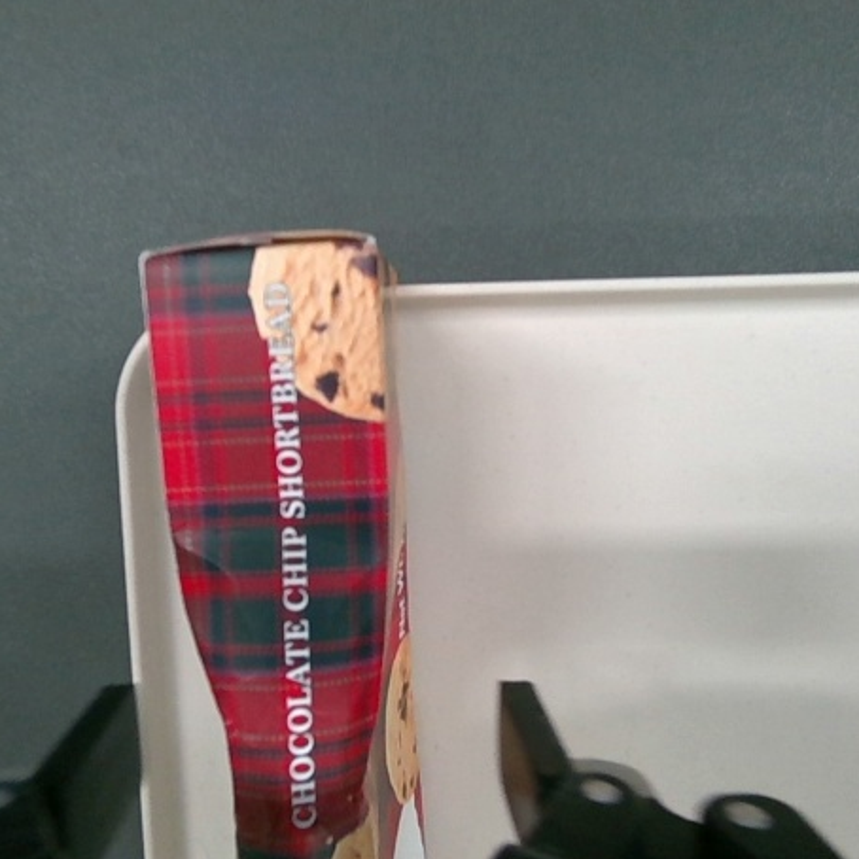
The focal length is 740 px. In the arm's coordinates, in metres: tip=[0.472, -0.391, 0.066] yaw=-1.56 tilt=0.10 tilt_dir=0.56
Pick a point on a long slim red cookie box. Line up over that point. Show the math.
Long slim red cookie box: pixel (288, 602)
Where the gripper would land: (312, 695)
Error right in the picture ≈ 0.001 m
Error up in the picture ≈ 0.031 m
Picture right, in the arm's axes = (cos(yaw), sin(yaw)) = (cos(-1.56), sin(-1.56)) = (0.011, -1.000)
Picture up, in the arm's axes = (-sin(yaw), cos(yaw)) = (1.000, 0.011)
Move = error right · picture right + error up · picture up = 0.001 · (0.011, -1.000) + 0.031 · (1.000, 0.011) = (0.031, -0.001) m
New position = tip + move = (0.472, -0.391) + (0.031, -0.001) = (0.503, -0.392) m
Length of the move = √(0.031² + (-0.001)²) = 0.031 m
Lined up already (within 0.02 m)? 0.031 ≥ 0.02, so no
